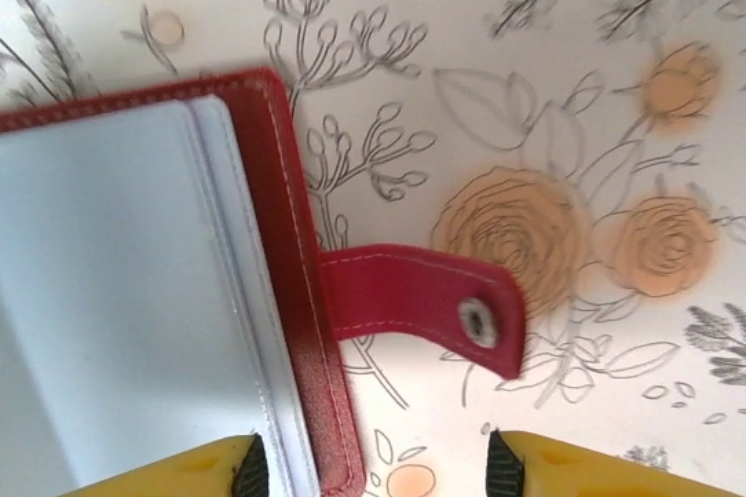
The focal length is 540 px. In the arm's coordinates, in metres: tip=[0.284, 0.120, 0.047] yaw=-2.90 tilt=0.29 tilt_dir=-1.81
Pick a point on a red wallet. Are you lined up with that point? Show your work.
Red wallet: pixel (333, 295)
Going straight down, the gripper lands at: (356, 372)
Gap right in the picture ≈ -0.005 m
Gap up in the picture ≈ 0.020 m
Picture right, in the arm's axes = (cos(yaw), sin(yaw)) = (cos(-2.90), sin(-2.90)) = (-0.971, -0.239)
Picture up, in the arm's axes = (-sin(yaw), cos(yaw)) = (0.239, -0.971)
Move = gap right × picture right + gap up × picture up = -0.005 × (-0.971, -0.239) + 0.020 × (0.239, -0.971) = (0.010, -0.018) m
New position = tip + move = (0.284, 0.120) + (0.010, -0.018) = (0.294, 0.102) m
Length of the move = √(0.010² + (-0.018)²) = 0.021 m
Lined up (within 0.02 m)? 0.021 ≥ 0.02, so no
